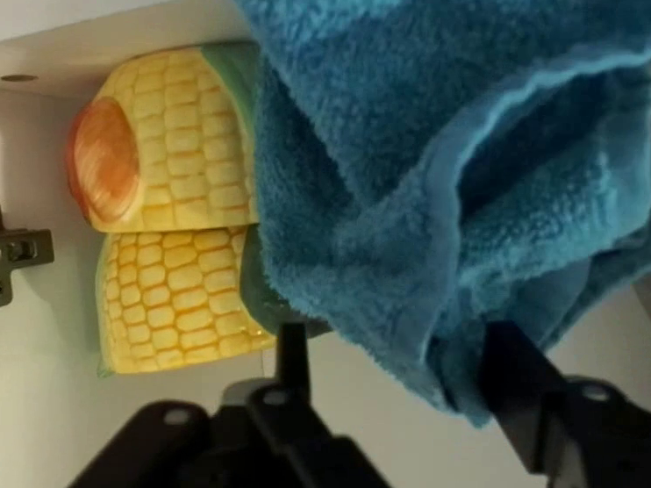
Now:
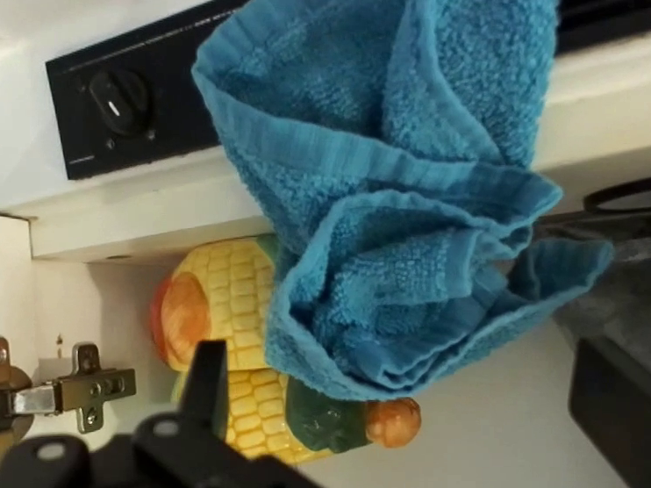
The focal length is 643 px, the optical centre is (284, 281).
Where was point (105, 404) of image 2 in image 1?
[14, 273]
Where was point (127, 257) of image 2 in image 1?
[32, 79]
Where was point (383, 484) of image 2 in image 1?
[354, 365]
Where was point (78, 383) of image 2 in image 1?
out of view
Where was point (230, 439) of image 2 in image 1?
[167, 320]
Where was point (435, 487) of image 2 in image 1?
hidden
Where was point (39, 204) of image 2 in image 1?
out of view
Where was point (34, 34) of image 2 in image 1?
out of view
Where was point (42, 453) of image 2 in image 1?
on the gripper
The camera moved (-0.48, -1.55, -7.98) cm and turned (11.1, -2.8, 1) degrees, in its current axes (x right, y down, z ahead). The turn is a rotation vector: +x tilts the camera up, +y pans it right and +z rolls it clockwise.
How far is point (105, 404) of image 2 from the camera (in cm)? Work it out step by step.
Same point in image 1: (14, 273)
Lens distortion: small
With the camera's turn undone = (14, 273) rotated by (-11.1, 2.8, -1) degrees = (47, 402)
Parallax in x = 47 - 105 = -58 px
Pixels from centre = 47 - 284 = -237 px
Depth = (focal length * move right - pixels from centre * move ahead) / parallax = (643 * (-0.48) - (-237) * (-7.98)) / (-58) = (-308.64 - 1891.26) / (-58) = -2199.9 / (-58) = 37.9 cm
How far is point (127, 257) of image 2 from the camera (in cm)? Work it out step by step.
Same point in image 1: (32, 79)
Lens distortion: small
With the camera's turn undone = (32, 79) rotated by (-11.1, 2.8, -1) degrees = (74, 216)
Parallax in x = 74 - 127 = -53 px
Pixels from centre = 74 - 284 = -210 px
Depth = (focal length * move right - pixels from centre * move ahead) / parallax = (643 * (-0.48) - (-210) * (-7.98)) / (-53) = (-308.64 - 1675.8) / (-53) = -1984.44 / (-53) = 37.4 cm
